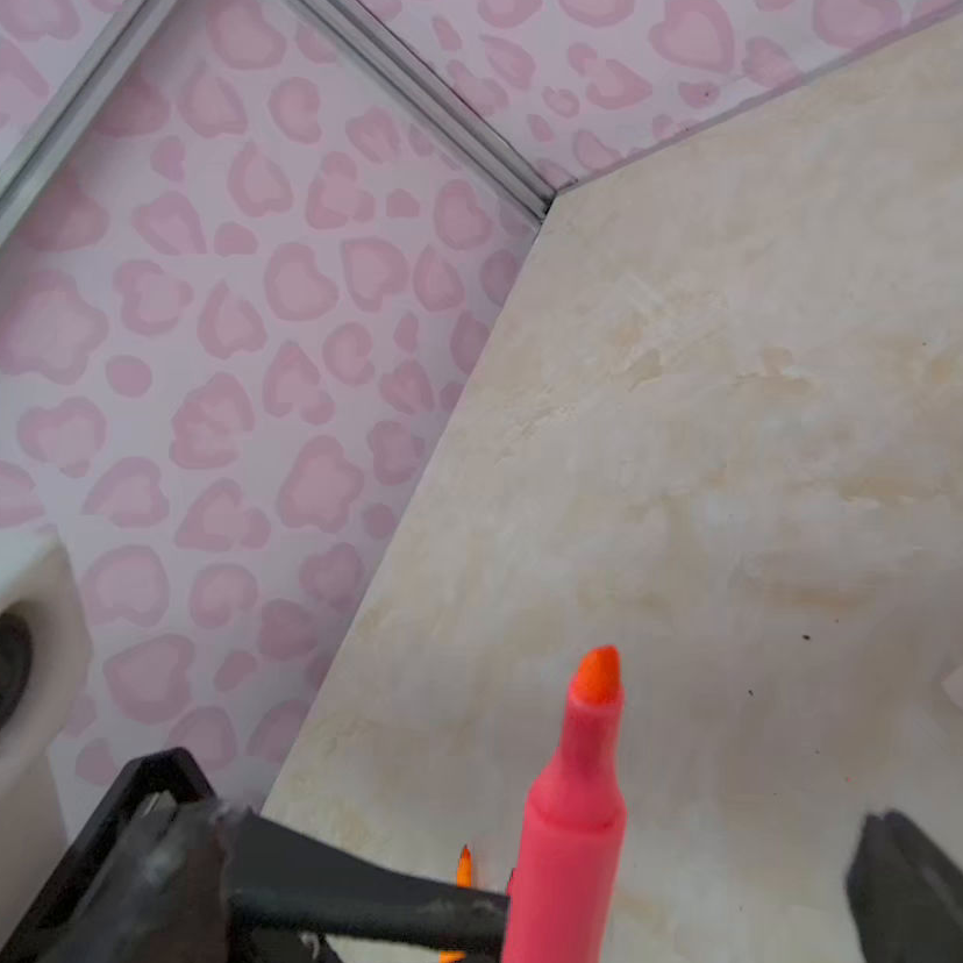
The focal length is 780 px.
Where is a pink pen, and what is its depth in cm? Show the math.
Position in the image: (565, 898)
Edge pixels: (520, 841), (620, 860)
Size in the image = √((620 − 520)² + (860 − 841)²) = 102 px
Physical size ≈ 1.5 cm
Depth = focal length × physical size / size in the image = 780 × 1.5 / 102 = 11.5 cm
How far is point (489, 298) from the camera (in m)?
0.87
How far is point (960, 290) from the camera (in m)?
0.36
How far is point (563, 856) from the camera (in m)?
0.11
